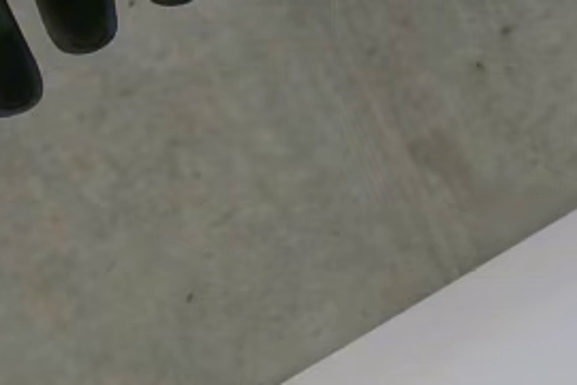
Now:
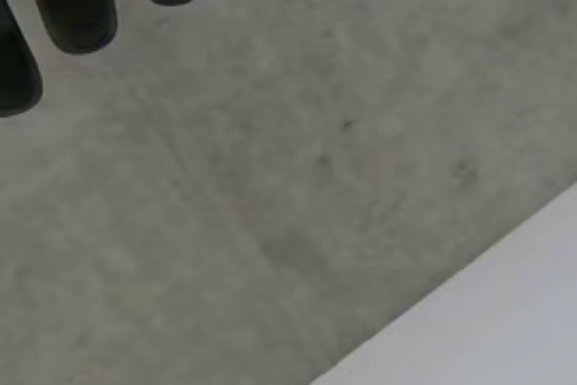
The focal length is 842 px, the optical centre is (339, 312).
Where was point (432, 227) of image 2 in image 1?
out of view
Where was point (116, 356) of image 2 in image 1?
[255, 237]
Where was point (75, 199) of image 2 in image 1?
[233, 76]
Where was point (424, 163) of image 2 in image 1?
out of view
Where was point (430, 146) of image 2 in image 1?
out of view
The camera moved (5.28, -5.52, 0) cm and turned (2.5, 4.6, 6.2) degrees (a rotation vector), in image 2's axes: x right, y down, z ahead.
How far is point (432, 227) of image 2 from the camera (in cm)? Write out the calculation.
Match in image 1: out of view, so can't triangulate
Depth by eye ≈ 76.7 cm
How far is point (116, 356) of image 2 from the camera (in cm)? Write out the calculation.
Match in image 1: (255, 237)
Lens distortion: small
With the camera's turn undone = (255, 237) rotated by (-2.5, -4.6, -6.2) degrees = (181, 286)
Shift in y = 286 − 356 = -70 px
Pixels from centre = 286 − 312 = -26 px
Depth = (focal length × move down − pixels from centre × move ahead) / shift = (842 × (-5.52) − (-26) × 0) / (-70) = (-4647.84 − 0) / (-70) = -4647.84 / (-70) = 66.4 cm
